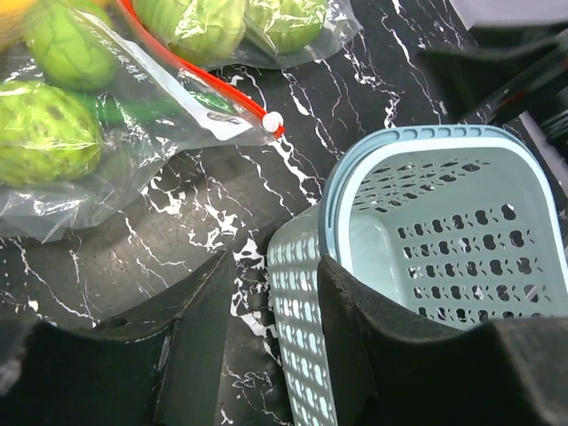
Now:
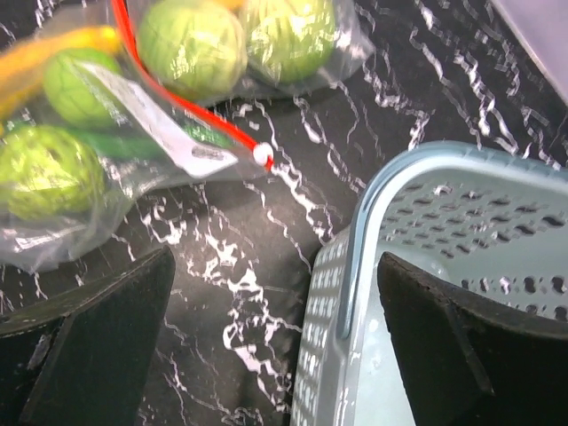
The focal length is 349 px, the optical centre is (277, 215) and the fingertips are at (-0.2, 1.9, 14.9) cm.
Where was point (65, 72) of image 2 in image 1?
[58, 21]
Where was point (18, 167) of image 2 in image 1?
[15, 125]
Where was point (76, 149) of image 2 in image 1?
[76, 108]
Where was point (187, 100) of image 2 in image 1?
[192, 64]
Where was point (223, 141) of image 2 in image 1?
[229, 108]
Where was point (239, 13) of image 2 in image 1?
out of view
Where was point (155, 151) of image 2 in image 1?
[178, 113]
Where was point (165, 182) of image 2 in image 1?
[191, 144]
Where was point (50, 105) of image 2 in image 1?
[35, 58]
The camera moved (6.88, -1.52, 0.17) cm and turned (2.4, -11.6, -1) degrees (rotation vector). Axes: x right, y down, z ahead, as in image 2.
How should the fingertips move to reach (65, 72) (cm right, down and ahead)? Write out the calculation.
Match in image 1: (58, 21)
Lens distortion: small
Without the rotation = (58, 21) rotated by (-2.4, 11.6, 1) degrees = (153, 54)
Shift in x = 153 - 65 = 88 px
Pixels from centre = 153 - 277 = -124 px
Depth = (focal length · move right - pixels from centre · move ahead) / shift = (349 · 6.88 - (-124) · 0.17) / 88 = (2401.12 - (-21.08)) / 88 = 2422.2 / 88 = 27.5 cm
Right of the camera ≈ -17.0 cm
Down from the camera ≈ -11.4 cm
From the fingertips = (right, down, depth) - fingertips = (-17.0, -11.4, 27.5) - (-0.2, 1.9, 14.9) = (-16.8, -13.3, 12.6) cm
Is that point where the fingertips would close? no
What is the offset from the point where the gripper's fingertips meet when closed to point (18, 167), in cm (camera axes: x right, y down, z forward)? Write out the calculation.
Match in image 1: (15, 125)
Lens distortion: small
Without the rotation = (15, 125) rotated by (-2.4, 11.6, 1) degrees = (115, 146)
Shift in x = 115 - 18 = 97 px
Pixels from centre = 115 - 277 = -162 px
Depth = (focal length · move right - pixels from centre · move ahead) / shift = (349 · 6.88 - (-162) · 0.17) / 97 = (2401.12 - (-27.54)) / 97 = 2428.66 / 97 = 25.0 cm
Right of the camera ≈ -18.9 cm
Down from the camera ≈ -3.5 cm
From the fingertips = (right, down, depth) - fingertips = (-18.9, -3.5, 25.0) - (-0.2, 1.9, 14.9) = (-18.7, -5.4, 10.1) cm
Is that point where the fingertips would close? no
